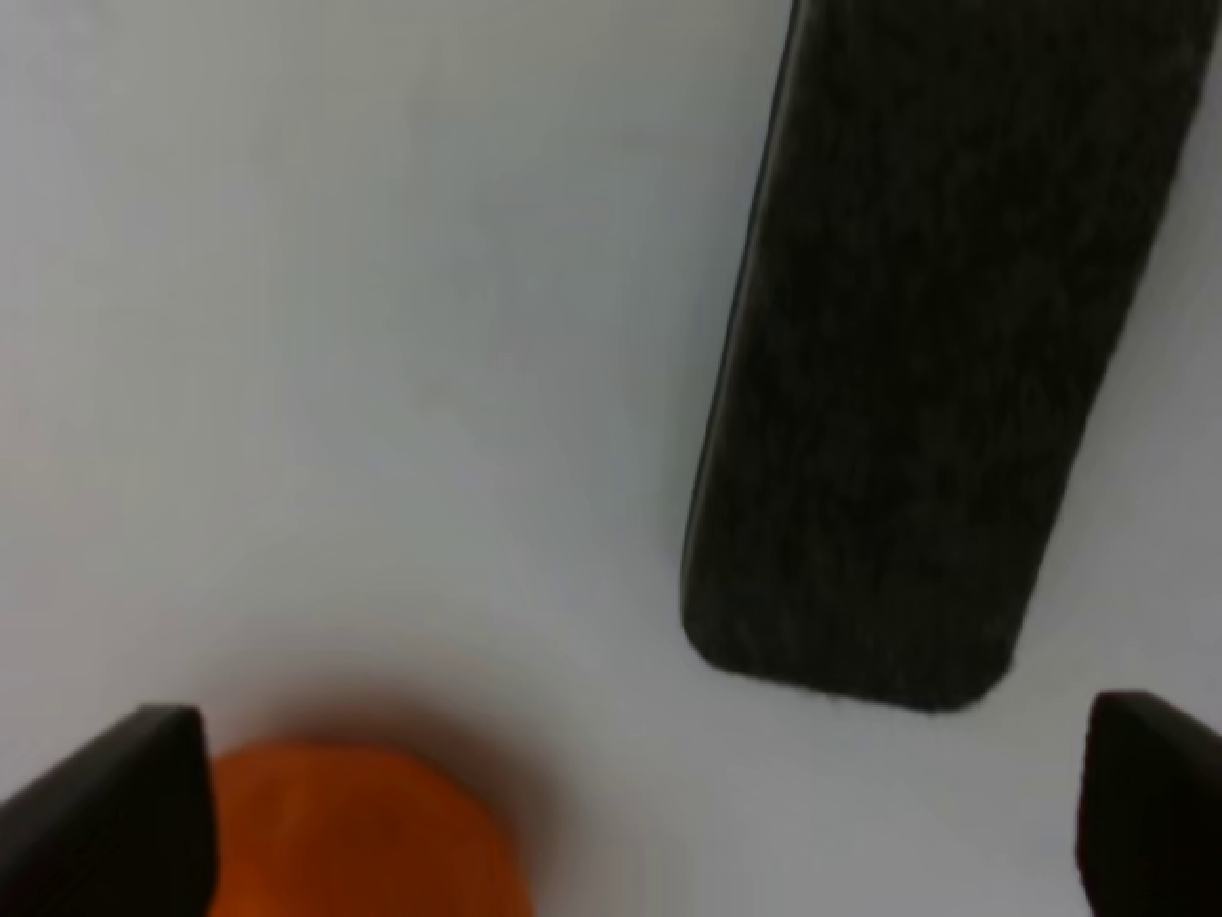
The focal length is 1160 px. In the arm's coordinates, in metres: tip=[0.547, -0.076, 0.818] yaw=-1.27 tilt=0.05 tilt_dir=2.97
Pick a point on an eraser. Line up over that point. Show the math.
Eraser: pixel (938, 342)
Spot straight below the gripper: (627, 430)
Offset right in the image ~ 0.044 m
Offset up in the image ~ 0.023 m
Image right, in the arm's axes = (cos(yaw), sin(yaw)) = (cos(-1.27), sin(-1.27)) = (0.296, -0.955)
Image up, in the arm's axes = (-sin(yaw), cos(yaw)) = (0.955, 0.296)
Move = offset right * image right + offset up * image up = 0.044 * (0.296, -0.955) + 0.023 * (0.955, 0.296) = (0.035, -0.035) m
Goal = tip + move = (0.547, -0.076) + (0.035, -0.035) = (0.582, -0.111) m
Length of the move = sqrt(0.035**2 + (-0.035)**2) = 0.049 m
Already lined up (within 0.02 m)? 0.049 >= 0.02, so no
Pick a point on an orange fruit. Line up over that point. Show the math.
Orange fruit: pixel (354, 839)
Spot straight below the gripper: (627, 430)
Offset right in the image ~ -0.040 m
Offset up in the image ~ -0.052 m
Image right, in the arm's axes = (cos(yaw), sin(yaw)) = (cos(-1.27), sin(-1.27)) = (0.296, -0.955)
Image up, in the arm's axes = (-sin(yaw), cos(yaw)) = (0.955, 0.296)
Move = offset right * image right + offset up * image up = -0.040 * (0.296, -0.955) + (-0.052) * (0.955, 0.296) = (-0.061, 0.023) m
Goal = tip + move = (0.547, -0.076) + (-0.061, 0.023) = (0.486, -0.053) m
Length of the move = sqrt((-0.061)**2 + 0.023**2) = 0.065 m
Already lined up (within 0.02 m)? 0.065 >= 0.02, so no
